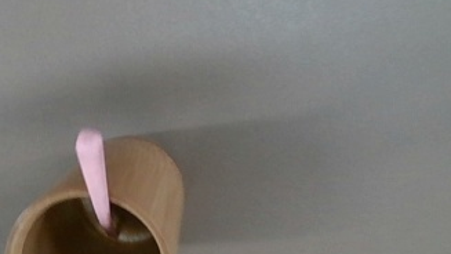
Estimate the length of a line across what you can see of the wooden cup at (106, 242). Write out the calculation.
Physical span: about 8.2 cm
Edges: (11, 230), (175, 251)
Span in the image = sqrt((175 - 11)^2 + (251 - 230)^2) = 165 px
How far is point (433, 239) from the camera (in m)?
0.36
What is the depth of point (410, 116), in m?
0.35
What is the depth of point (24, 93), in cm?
37.4
